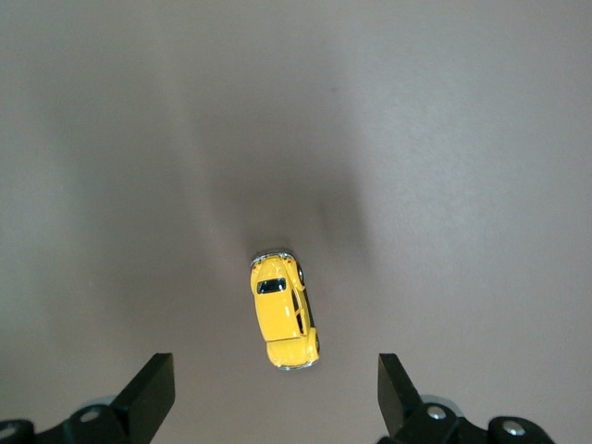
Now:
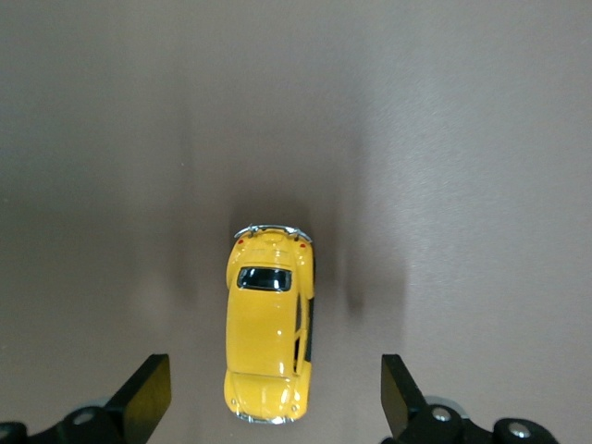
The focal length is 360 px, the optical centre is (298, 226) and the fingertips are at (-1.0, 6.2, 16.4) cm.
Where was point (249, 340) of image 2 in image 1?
[272, 322]
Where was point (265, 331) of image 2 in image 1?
[279, 315]
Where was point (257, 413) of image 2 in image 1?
[290, 363]
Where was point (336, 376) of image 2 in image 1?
[332, 332]
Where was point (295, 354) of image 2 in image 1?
[299, 324]
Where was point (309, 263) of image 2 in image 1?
[295, 270]
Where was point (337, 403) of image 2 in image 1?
[338, 349]
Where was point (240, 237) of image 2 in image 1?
[253, 265]
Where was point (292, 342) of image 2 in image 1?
[295, 317]
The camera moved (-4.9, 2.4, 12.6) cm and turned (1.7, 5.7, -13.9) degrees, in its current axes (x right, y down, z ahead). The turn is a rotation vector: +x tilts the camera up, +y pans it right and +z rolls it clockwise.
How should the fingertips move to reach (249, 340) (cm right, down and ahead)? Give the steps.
Match in image 1: (272, 322)
Lens distortion: small
Corrected for the turn = (272, 322) rotated by (-1.7, -5.7, 13.9) degrees = (211, 321)
Shift in x = 211 - 249 = -38 px
Pixels from centre = 211 - 298 = -87 px
Depth = (focal length * move right - pixels from centre * move ahead) / shift = (360 * (-4.9) - (-87) * 12.6) / (-38) = (-1764 - (-1096.2)) / (-38) = -667.8 / (-38) = 17.6 cm
Right of the camera = (x - centre x) * depth / focal length = (249 - 298) * 17.6 / 360 = -2.4 cm
Down from the camera = (y - centre y) * depth / focal length = (340 - 226) * 17.6 / 360 = 5.6 cm
Offset = (right, down, depth) - fingertips = (-2.4, 5.6, 17.6) - (-1.0, 6.2, 16.4) = (-1.4, -0.6, 1.2) cm
Would closing now pinch that exact spot? maybe
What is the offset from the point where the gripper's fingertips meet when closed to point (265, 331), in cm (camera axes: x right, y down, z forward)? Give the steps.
Match in image 1: (279, 315)
Lens distortion: small
Corrected for the turn = (279, 315) rotated by (-1.7, -5.7, 13.9) degrees = (220, 316)
Shift in x = 220 - 265 = -45 px
Pixels from centre = 220 - 298 = -78 px
Depth = (focal length * move right - pixels from centre * move ahead) / shift = (360 * (-4.9) - (-78) * 12.6) / (-45) = (-1764 - (-982.8)) / (-45) = -781.2 / (-45) = 17.4 cm
Right of the camera = (x - centre x) * depth / focal length = (265 - 298) * 17.4 / 360 = -1.6 cm
Down from the camera = (y - centre y) * depth / focal length = (331 - 226) * 17.4 / 360 = 5.1 cm
Offset = (right, down, depth) - fingertips = (-1.6, 5.1, 17.4) - (-1.0, 6.2, 16.4) = (-0.6, -1.1, 1.0) cm
Would closing now pinch that exact spot? maybe
